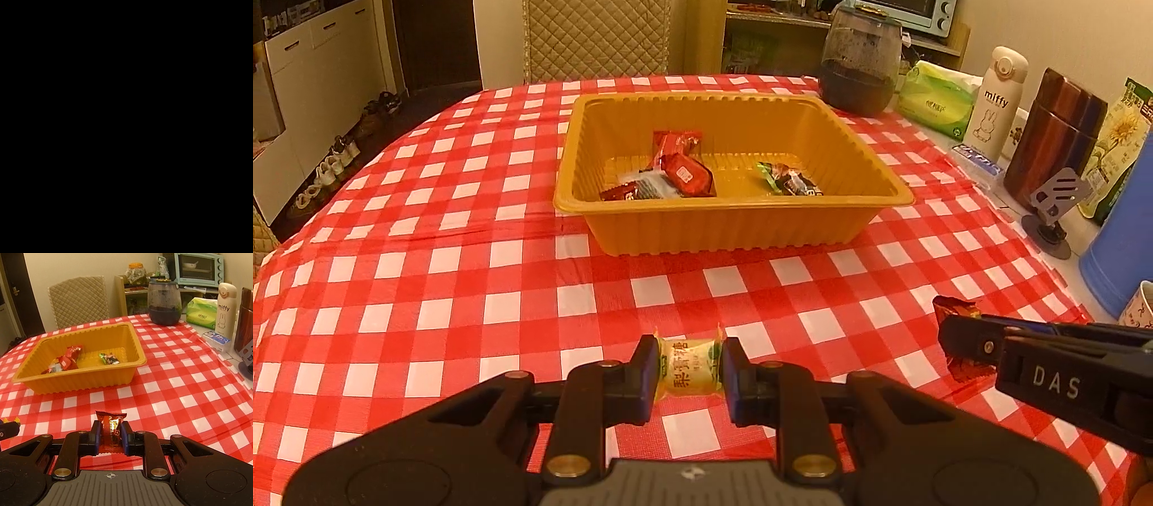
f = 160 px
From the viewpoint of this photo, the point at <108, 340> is 44.6 centimeters away.
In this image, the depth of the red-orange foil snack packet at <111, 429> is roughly 12.9 centimeters.
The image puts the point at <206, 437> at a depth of 22.3 centimeters.
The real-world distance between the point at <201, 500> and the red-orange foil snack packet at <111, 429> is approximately 9.8 centimeters.
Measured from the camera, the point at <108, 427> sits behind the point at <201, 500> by 9.1 centimeters.
